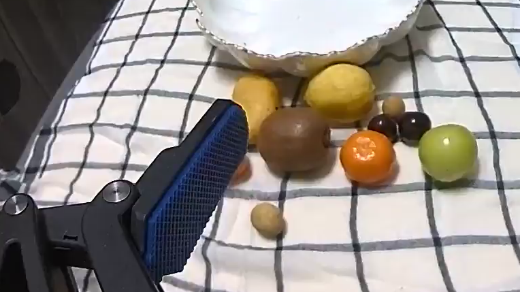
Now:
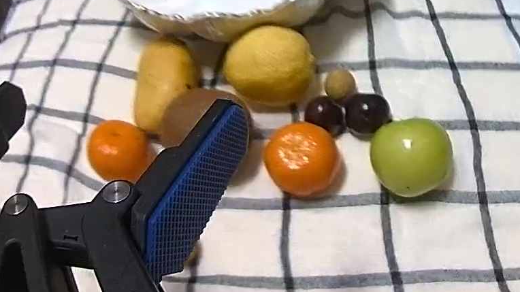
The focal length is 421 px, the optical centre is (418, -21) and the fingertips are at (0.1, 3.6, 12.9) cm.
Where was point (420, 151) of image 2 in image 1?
[455, 146]
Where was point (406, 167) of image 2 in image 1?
[445, 157]
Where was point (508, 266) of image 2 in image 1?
out of view
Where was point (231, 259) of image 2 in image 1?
[310, 232]
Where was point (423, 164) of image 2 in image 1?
[457, 156]
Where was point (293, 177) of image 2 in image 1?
[362, 167]
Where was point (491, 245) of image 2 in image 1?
[507, 218]
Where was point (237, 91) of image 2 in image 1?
[317, 110]
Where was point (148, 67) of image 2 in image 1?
[243, 93]
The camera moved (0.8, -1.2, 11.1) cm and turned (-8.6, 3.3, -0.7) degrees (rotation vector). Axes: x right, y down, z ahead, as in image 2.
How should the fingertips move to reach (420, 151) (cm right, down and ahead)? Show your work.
Match in image 1: (455, 146)
Lens distortion: small
Corrected for the turn = (455, 146) rotated by (8.6, -3.3, 0.7) degrees = (428, 76)
Shift in y = 76 − 151 = -75 px
Pixels from centre = 76 − (-21) = 97 px
Depth = (focal length × move down − pixels from centre × move ahead) / shift = (421 × (-1.2) − 97 × 11.1) / (-75) = (-505.2 − 1076.7) / (-75) = -1581.9 / (-75) = 21.1 cm
Right of the camera ≈ 0.1 cm
Down from the camera ≈ 9.2 cm
From the fingertips = (right, down, depth) − fingertips = (0.1, 9.2, 21.1) − (0.1, 3.6, 12.9) = (0.0, 5.6, 8.2) cm
Is that point where the fingertips would close? no
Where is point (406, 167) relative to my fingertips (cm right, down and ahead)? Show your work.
Match in image 1: (445, 157)
Lens distortion: large, but it mostly cancels out here
Corrected for the turn = (445, 157) rotated by (8.6, -3.3, 0.7) degrees = (418, 86)
Shift in y = 86 − 167 = -81 px
Pixels from centre = 86 − (-21) = 107 px
Depth = (focal length × move down − pixels from centre × move ahead) / shift = (421 × (-1.2) − 107 × 11.1) / (-81) = (-505.2 − 1187.7) / (-81) = -1692.9 / (-81) = 20.9 cm
Right of the camera ≈ -0.6 cm
Down from the camera ≈ 10.1 cm
From the fingertips = (right, down, depth) − fingertips = (-0.6, 10.1, 20.9) − (0.1, 3.6, 12.9) = (-0.7, 6.5, 8.0) cm
Is that point where the fingertips would close? no
